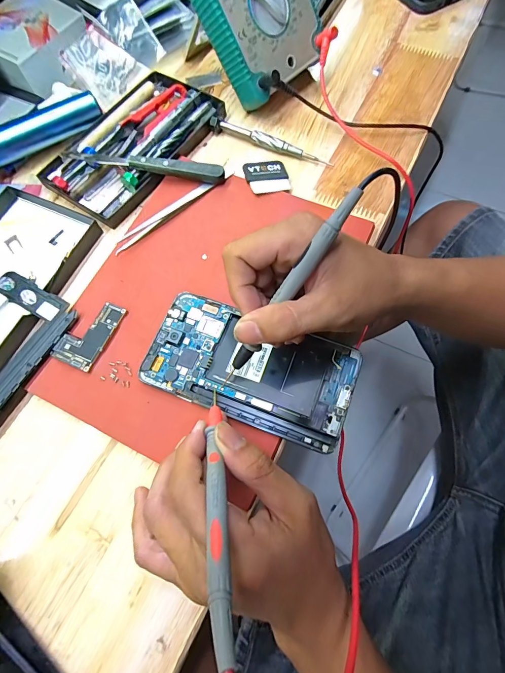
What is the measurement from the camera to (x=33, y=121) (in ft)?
1.10

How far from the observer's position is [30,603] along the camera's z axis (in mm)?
218

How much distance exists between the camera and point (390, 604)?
1.099 ft

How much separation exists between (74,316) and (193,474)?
0.17m

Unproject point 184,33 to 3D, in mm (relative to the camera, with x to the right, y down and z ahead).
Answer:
(-77, -343, 394)

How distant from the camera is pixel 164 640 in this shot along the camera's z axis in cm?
20.7

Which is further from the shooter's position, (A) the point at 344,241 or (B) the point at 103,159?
(B) the point at 103,159

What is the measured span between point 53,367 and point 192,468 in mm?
151

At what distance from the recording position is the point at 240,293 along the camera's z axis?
20.4cm

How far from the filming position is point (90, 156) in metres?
0.32

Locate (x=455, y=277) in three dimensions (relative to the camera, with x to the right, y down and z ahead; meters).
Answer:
(0.138, -0.040, 0.237)

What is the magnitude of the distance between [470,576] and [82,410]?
39.9cm

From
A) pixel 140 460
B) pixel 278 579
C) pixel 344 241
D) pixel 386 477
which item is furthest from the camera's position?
pixel 386 477

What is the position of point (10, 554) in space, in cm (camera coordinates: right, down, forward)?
(-15.8, 14.2, 22.7)

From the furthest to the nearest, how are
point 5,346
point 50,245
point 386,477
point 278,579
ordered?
point 386,477 > point 50,245 > point 5,346 > point 278,579

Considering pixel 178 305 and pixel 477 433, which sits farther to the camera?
pixel 477 433

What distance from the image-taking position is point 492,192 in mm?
1216

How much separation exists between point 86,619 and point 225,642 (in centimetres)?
14.1

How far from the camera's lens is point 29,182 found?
1.142ft

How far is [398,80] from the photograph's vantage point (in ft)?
1.20

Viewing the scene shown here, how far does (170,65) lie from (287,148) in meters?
0.20

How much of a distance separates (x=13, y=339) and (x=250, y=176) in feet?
0.79

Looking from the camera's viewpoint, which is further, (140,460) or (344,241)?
(140,460)
